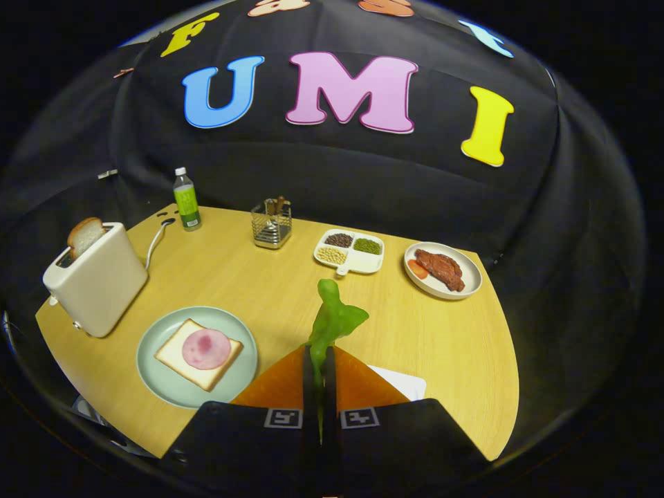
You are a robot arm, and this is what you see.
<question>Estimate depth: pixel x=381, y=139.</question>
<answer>0.55 m</answer>
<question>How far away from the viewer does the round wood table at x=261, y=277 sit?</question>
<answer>0.45 m</answer>
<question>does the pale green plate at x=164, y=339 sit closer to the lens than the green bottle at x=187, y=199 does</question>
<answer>yes</answer>
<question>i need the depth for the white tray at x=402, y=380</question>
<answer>0.26 m</answer>
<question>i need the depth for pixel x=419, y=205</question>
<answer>0.65 m</answer>
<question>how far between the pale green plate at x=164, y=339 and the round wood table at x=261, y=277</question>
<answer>0.25 m</answer>
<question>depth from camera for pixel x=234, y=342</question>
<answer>0.28 m</answer>
